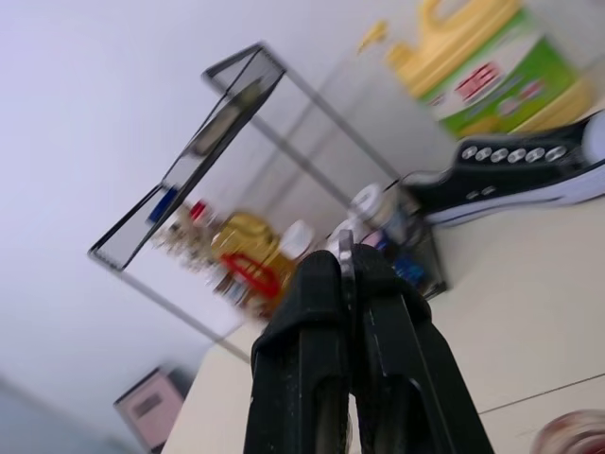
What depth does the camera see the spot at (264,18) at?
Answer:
Estimated at 52.3 cm.
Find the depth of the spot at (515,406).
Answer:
It's about 28.2 cm away.
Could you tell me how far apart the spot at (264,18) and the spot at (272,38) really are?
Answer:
2.8 cm
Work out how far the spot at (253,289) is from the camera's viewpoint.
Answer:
The camera is 53.6 cm from the spot at (253,289).
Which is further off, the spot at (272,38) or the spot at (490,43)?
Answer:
I think the spot at (272,38).
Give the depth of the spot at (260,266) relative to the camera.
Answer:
Its depth is about 55.0 cm.
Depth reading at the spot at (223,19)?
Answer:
Its depth is about 53.5 cm.
